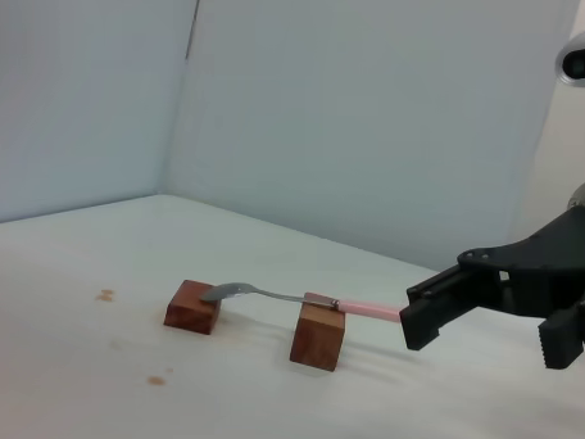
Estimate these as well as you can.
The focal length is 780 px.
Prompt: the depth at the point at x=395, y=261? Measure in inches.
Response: 30.3 inches

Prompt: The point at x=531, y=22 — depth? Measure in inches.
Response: 28.5 inches

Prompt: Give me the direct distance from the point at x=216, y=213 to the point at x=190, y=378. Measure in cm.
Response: 39.6 centimeters

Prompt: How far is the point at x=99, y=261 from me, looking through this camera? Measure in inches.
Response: 22.5 inches

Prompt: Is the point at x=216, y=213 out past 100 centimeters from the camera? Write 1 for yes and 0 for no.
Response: 0

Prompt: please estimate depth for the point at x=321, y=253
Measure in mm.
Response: 731 millimeters

